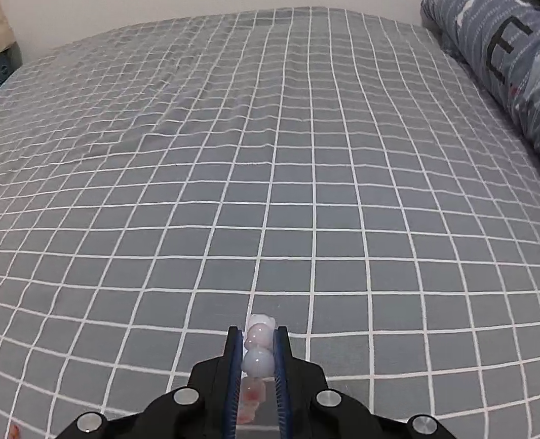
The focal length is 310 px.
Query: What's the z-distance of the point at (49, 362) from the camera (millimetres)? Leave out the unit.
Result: 201
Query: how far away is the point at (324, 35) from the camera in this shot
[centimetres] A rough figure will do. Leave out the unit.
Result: 66
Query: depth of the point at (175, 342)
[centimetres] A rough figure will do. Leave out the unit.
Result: 22
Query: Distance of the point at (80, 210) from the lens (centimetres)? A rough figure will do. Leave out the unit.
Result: 34
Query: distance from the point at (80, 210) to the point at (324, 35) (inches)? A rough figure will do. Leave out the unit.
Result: 26
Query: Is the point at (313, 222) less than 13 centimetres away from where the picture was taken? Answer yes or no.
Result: No
